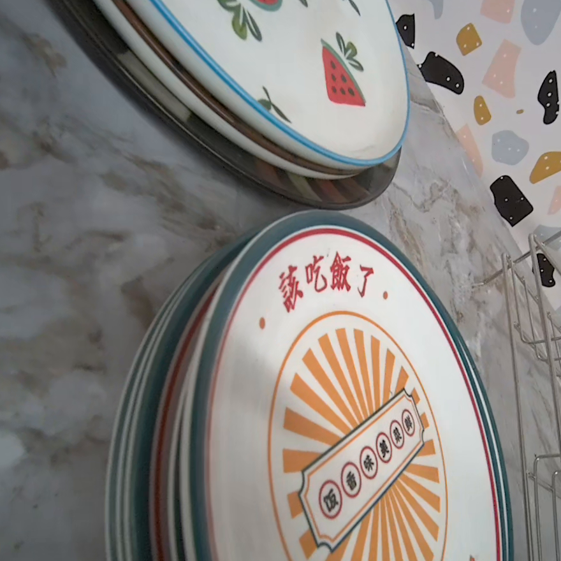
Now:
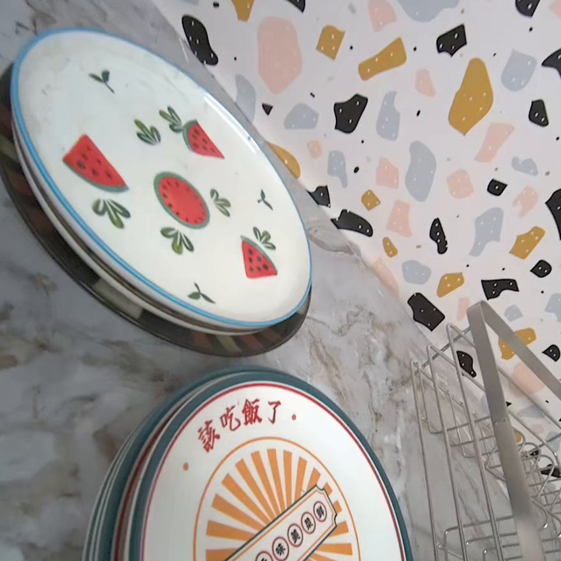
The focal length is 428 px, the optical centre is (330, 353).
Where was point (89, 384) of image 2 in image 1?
[115, 216]
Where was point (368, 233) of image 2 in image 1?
[458, 88]
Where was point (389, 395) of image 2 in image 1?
[471, 293]
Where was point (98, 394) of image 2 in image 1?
[128, 233]
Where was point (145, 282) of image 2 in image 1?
[200, 53]
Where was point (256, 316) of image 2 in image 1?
[341, 151]
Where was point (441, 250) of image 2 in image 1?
[548, 118]
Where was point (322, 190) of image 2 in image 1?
[407, 22]
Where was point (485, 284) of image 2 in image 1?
out of view
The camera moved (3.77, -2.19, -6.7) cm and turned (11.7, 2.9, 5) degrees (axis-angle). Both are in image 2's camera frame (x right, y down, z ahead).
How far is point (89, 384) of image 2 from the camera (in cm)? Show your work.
Match in image 1: (115, 216)
Lens distortion: small, but non-square pixels can throw off triangulation
Depth ≈ 22.0 cm
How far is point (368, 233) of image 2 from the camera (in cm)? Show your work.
Match in image 1: (458, 88)
Lens distortion: small, but non-square pixels can throw off triangulation
Depth ≈ 55.0 cm
